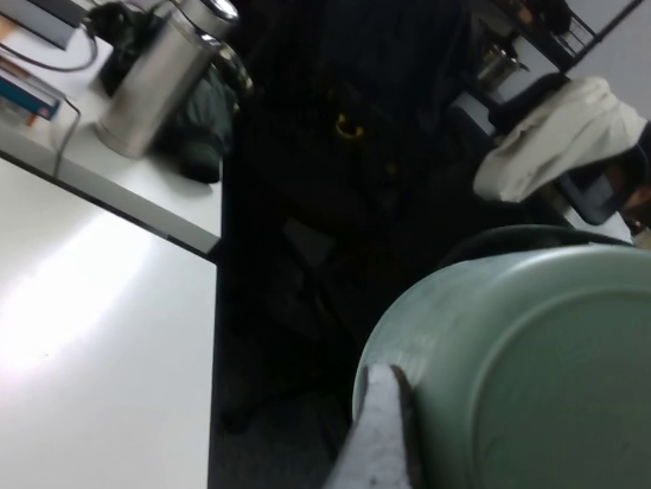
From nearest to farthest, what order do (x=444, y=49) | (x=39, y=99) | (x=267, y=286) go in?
1. (x=39, y=99)
2. (x=444, y=49)
3. (x=267, y=286)

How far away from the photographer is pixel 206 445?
0.645 m

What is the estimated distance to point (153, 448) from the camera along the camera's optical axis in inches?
23.70

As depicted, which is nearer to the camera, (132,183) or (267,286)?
(132,183)

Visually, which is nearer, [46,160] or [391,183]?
[46,160]

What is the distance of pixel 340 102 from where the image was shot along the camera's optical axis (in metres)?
1.509

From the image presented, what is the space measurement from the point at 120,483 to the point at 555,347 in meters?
0.525

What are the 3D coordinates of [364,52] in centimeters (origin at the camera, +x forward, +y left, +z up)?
(144.0, -7.8, 38.5)

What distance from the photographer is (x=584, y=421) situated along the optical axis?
9.8 cm

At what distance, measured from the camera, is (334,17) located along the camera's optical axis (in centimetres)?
140.7

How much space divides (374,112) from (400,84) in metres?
0.078

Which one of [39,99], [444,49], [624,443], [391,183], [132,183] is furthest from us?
[391,183]

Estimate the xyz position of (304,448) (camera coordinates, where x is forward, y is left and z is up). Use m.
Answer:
(1.812, 0.054, -0.514)

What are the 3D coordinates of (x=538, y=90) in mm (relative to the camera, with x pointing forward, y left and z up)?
(1380, -407, 294)

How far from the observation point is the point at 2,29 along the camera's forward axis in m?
0.800

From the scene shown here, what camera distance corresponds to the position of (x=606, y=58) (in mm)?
2142

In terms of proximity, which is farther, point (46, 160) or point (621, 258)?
point (46, 160)

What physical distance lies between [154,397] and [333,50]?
3.170ft

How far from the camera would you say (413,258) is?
151.5 centimetres

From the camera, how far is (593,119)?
1.272 metres

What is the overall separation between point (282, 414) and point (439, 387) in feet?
5.915

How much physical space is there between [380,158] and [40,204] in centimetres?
93.7

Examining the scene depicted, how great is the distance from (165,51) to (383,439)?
2.474 ft
